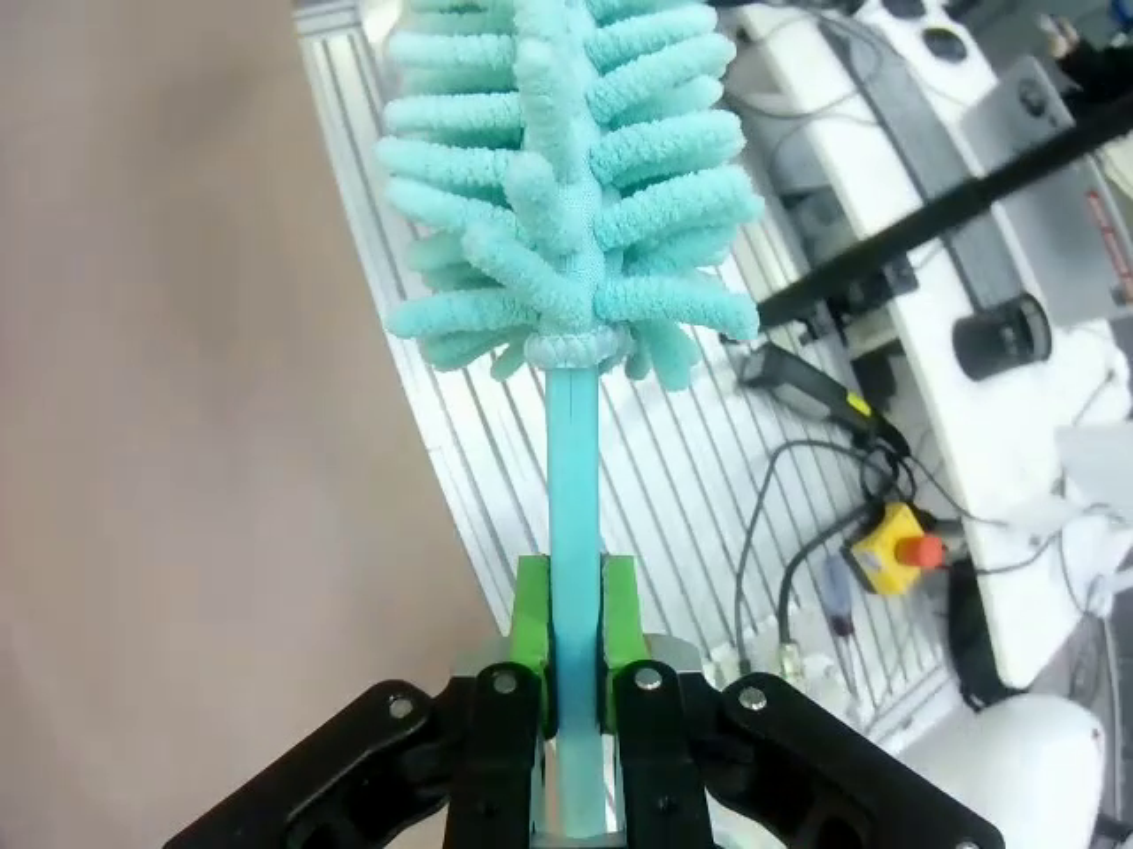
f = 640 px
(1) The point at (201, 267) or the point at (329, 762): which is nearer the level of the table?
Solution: It's the point at (201, 267).
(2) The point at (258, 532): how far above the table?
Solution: Its height is 16.0 cm.
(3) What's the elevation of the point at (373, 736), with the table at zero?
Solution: It's 46.6 cm up.
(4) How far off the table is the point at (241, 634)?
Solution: Its height is 16.0 cm.
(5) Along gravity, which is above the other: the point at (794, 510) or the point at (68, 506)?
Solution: It's the point at (68, 506).
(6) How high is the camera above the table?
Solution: The camera is at 56.6 cm.
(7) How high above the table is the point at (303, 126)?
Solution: It's 16.1 cm up.
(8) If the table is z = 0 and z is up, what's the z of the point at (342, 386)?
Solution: It's 15.6 cm up.
